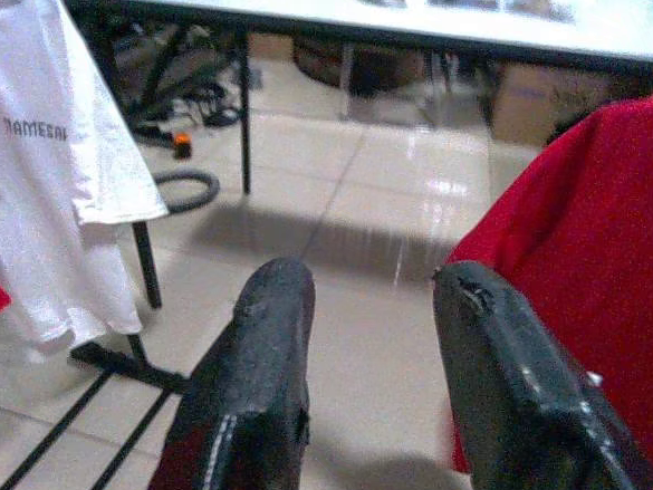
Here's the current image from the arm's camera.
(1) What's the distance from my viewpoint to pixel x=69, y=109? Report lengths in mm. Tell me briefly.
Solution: It's about 523mm away.
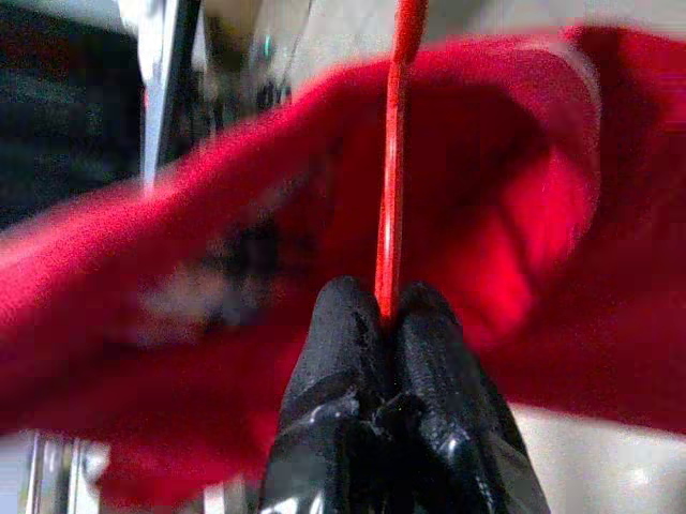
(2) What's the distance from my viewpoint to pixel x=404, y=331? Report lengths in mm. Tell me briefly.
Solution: It's about 74mm away.
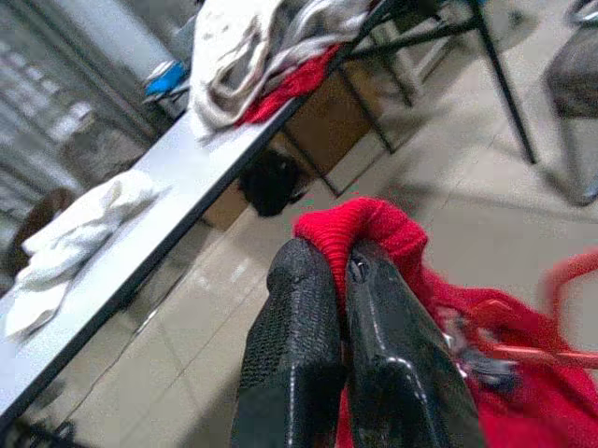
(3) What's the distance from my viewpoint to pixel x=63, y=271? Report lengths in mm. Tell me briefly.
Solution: It's about 705mm away.
